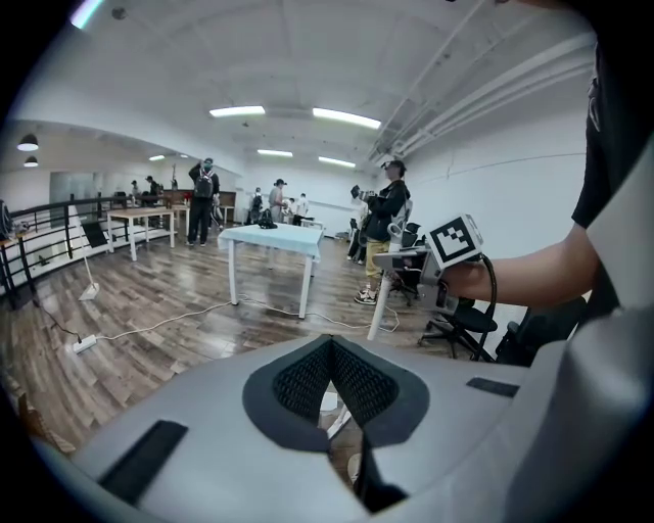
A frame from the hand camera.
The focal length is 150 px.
* **pixel (244, 267) distance to camera:** 2.28 m
* **pixel (331, 293) distance to camera:** 2.05 m
* **pixel (276, 241) distance to camera:** 1.19 m
* **pixel (444, 192) distance to camera:** 2.20 m
